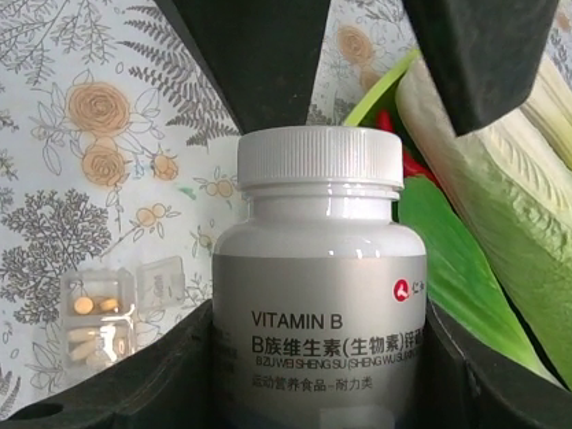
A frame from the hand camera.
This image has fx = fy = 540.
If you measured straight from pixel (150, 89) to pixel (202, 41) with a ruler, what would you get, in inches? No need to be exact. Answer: The distance from pixel (150, 89) to pixel (202, 41) is 10 inches.
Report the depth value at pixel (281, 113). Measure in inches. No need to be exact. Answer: The camera sees pixel (281, 113) at a depth of 6 inches.
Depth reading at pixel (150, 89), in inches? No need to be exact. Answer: Looking through the camera, pixel (150, 89) is about 16 inches away.
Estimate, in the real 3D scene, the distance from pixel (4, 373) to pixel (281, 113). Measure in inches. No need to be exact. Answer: In the real scene, pixel (4, 373) and pixel (281, 113) are separated by 9 inches, point to point.
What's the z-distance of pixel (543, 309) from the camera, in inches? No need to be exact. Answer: Looking through the camera, pixel (543, 309) is about 13 inches away.
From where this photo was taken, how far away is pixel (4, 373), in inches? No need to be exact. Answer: Pixel (4, 373) lies at roughly 12 inches from the camera.
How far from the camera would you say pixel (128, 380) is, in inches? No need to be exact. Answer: The distance from the camera to pixel (128, 380) is 4 inches.
